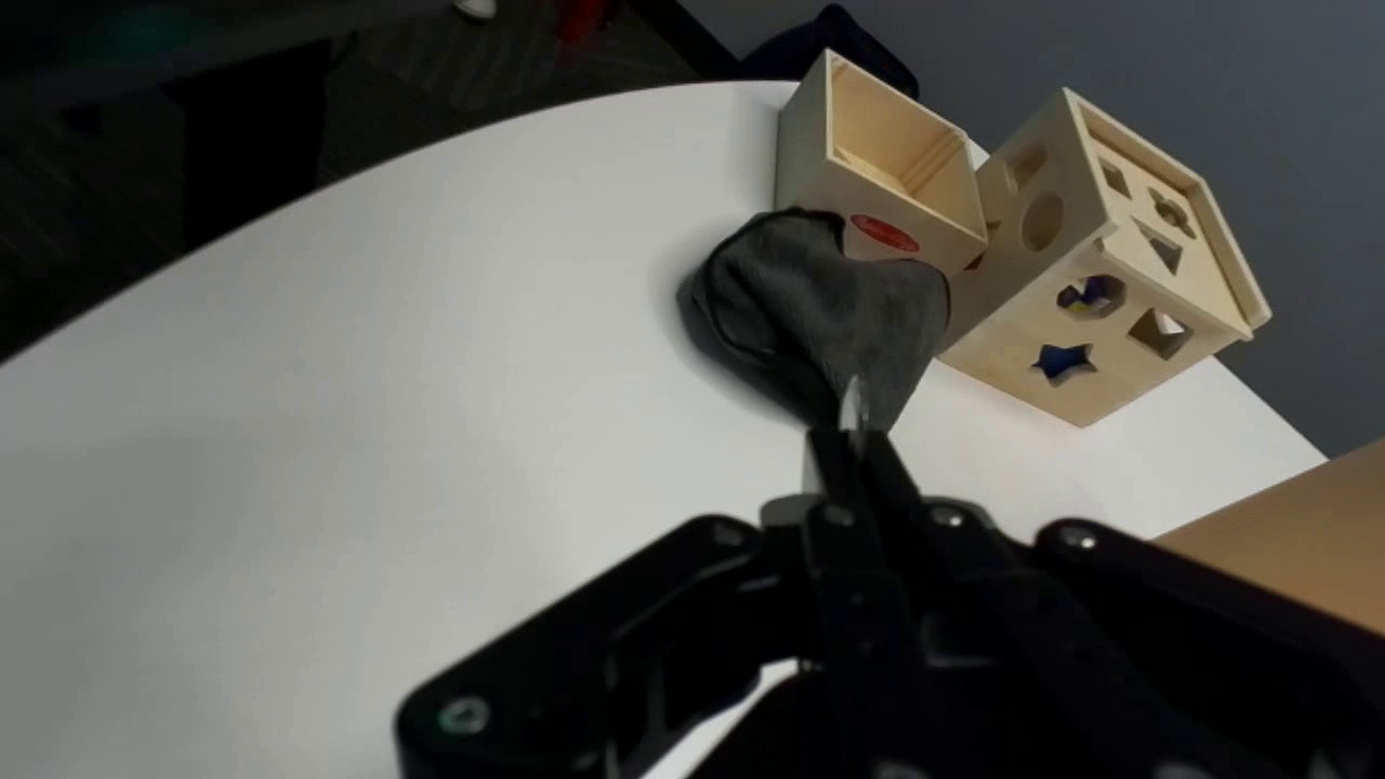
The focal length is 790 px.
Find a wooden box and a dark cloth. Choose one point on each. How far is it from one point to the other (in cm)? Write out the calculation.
Wooden box: pixel (1108, 293), depth ≈ 48.3 cm
Dark cloth: pixel (825, 317), depth ≈ 42.2 cm
Offset in the image plane ≈ 18.3 cm
Depth offset = 48.3 − 42.2 = 6.1 cm
Total distance = √(offset in the image plane² + depth offset²) = √(18.3² + 6.1²) = 19.3 cm
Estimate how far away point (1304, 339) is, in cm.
146.4
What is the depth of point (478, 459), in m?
0.328
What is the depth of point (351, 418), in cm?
31.1
